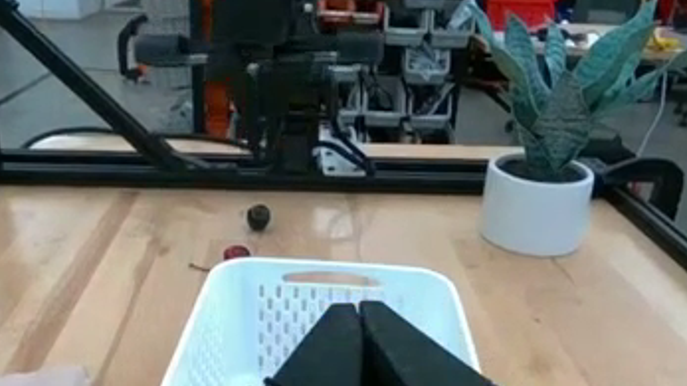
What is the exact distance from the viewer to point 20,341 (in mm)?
457

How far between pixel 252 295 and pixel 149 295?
6.19 inches

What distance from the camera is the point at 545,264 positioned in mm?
631

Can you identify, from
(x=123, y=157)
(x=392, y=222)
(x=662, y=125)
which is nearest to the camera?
(x=392, y=222)

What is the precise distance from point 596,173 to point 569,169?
0.465 feet

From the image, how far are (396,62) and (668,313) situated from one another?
219.5 centimetres

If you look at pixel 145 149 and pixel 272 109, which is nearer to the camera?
pixel 272 109

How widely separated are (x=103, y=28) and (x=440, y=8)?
13.137ft

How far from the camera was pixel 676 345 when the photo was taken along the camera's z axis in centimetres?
51.4

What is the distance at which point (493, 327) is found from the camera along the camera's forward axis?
20.61 inches

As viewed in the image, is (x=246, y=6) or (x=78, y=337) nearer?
(x=246, y=6)

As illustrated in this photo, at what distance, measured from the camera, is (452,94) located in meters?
2.683

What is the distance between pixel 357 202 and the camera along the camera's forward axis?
747 mm

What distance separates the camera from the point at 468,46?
2.558 meters

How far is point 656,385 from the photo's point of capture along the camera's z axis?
1.530 feet

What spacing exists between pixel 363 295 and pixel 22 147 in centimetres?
62.8

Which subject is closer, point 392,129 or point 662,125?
point 392,129

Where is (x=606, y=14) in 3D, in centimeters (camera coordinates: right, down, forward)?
(154.0, -104.6, 393.4)

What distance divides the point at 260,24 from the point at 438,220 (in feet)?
1.169

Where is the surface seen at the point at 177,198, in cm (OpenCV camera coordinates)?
(-19.3, 0.7, 72.7)

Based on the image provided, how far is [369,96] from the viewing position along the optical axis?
273.3cm

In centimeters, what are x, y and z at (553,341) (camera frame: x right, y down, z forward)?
(16.3, 11.7, 50.8)

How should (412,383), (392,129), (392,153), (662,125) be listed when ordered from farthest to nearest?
(662,125) > (392,129) > (392,153) > (412,383)
